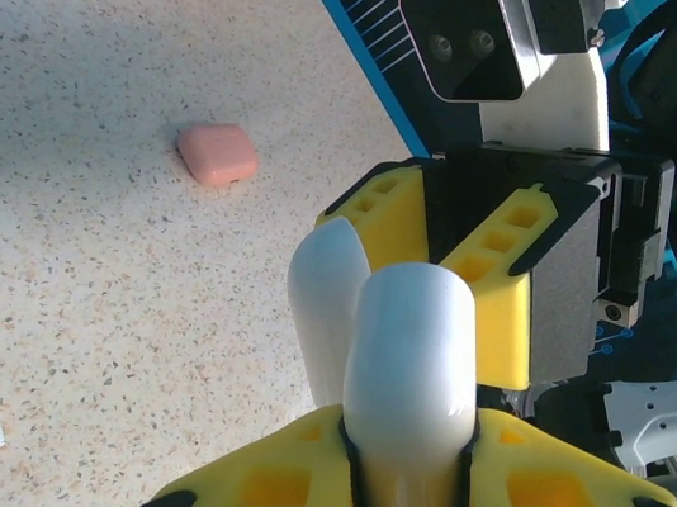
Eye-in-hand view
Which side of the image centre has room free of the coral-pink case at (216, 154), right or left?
right
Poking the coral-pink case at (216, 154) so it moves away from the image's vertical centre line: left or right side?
right
